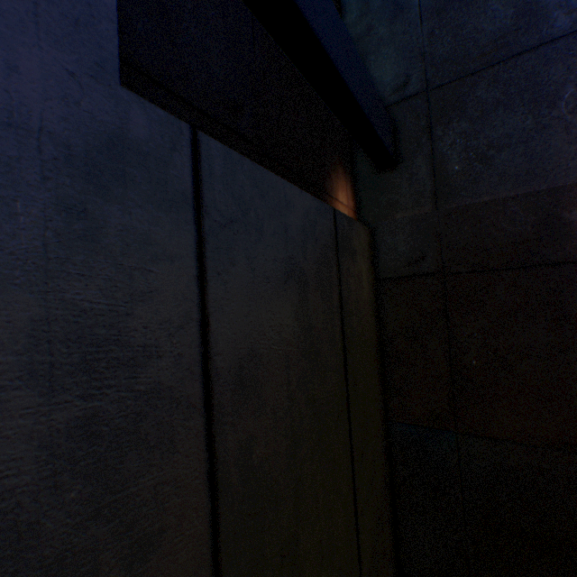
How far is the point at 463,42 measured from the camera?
1.80 m

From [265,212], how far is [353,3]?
2298 mm

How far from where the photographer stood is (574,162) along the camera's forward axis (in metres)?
1.53

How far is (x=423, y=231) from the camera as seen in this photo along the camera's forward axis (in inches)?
75.9

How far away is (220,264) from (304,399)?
25.9 inches

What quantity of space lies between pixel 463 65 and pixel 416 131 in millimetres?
431

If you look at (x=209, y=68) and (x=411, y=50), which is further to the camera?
(x=411, y=50)

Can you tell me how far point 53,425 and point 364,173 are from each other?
2205 mm

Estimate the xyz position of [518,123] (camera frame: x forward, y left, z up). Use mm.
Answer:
(1658, -1324, 951)

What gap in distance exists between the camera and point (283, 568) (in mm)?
956

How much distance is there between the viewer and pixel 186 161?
748mm

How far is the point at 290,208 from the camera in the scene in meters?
1.17

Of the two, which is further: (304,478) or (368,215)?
(368,215)

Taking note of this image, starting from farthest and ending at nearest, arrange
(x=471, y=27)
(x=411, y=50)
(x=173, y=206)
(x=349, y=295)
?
1. (x=411, y=50)
2. (x=471, y=27)
3. (x=349, y=295)
4. (x=173, y=206)

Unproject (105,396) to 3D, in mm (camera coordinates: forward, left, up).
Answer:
(546, 346, -204)

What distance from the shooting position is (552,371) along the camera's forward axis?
1.58m

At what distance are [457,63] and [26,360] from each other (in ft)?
8.31

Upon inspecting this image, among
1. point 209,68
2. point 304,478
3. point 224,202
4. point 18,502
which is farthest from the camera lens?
point 304,478

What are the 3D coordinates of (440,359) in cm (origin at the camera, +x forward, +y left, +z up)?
(187, -99, -46)

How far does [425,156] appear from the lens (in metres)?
1.92

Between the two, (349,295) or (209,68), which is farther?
(349,295)

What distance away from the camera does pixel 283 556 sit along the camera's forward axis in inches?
37.8

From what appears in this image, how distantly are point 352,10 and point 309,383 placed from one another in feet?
8.97
